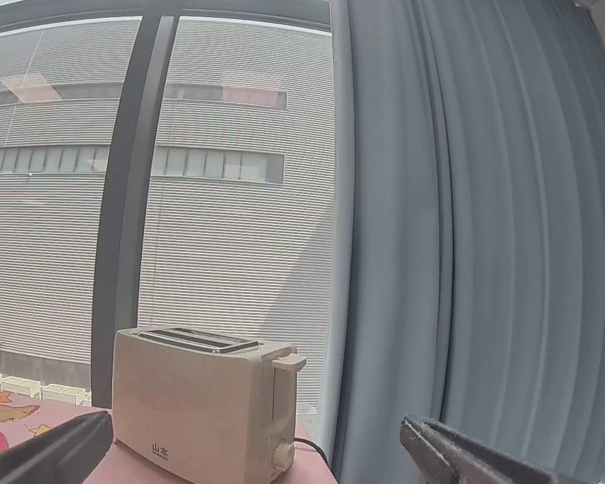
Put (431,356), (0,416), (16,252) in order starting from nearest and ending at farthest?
(0,416) → (431,356) → (16,252)

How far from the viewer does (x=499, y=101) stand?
0.882m

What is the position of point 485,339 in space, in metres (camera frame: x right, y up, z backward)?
(0.498, -0.251, -0.761)

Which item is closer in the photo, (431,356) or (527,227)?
(431,356)

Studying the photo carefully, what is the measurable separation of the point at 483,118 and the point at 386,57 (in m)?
0.364

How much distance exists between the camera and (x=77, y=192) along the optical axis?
0.789m

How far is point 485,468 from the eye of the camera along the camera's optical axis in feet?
0.194

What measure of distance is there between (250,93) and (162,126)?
0.284 meters

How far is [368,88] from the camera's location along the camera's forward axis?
73.0cm

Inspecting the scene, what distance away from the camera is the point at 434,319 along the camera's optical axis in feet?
2.122

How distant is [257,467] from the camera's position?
0.263m

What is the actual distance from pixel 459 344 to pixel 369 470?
0.370 metres

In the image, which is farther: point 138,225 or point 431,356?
point 138,225

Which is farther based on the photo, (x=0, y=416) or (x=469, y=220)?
(x=469, y=220)

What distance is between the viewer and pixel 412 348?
0.635 meters

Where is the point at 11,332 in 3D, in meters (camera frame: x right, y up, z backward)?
(-0.899, -0.269, -0.688)

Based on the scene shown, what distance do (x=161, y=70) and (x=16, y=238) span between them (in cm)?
69.8

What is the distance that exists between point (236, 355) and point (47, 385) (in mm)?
889

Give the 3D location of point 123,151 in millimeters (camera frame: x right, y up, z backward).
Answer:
(-455, 244, -712)

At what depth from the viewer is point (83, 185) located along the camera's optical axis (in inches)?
31.32

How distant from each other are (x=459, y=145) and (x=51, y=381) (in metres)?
1.373

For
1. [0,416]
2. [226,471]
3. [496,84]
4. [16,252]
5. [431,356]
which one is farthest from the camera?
[496,84]

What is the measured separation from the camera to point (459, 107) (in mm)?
820
